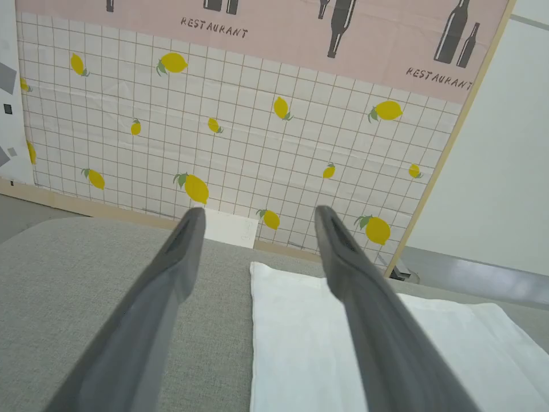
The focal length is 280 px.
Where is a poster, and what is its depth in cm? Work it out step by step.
Location: (261, 109)
Edges: (27, 134), (449, 134)
Size in the image = 449 − 27 = 422 px
True size ≈ 130.7 cm
Distance = focal length × true size / size in the image = 280 × 130.7 / 422 = 86.7 cm
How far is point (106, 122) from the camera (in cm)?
87.5
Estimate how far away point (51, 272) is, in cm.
30.1
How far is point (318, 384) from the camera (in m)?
0.228
